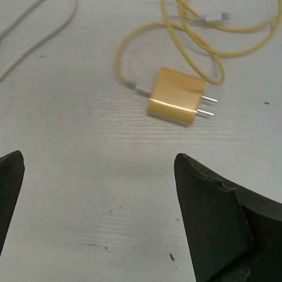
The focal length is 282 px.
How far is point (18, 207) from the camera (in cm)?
28.4
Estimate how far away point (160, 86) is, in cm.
24.5
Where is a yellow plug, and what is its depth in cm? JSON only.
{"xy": [175, 98], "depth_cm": 24.1}
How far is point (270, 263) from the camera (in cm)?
6.2
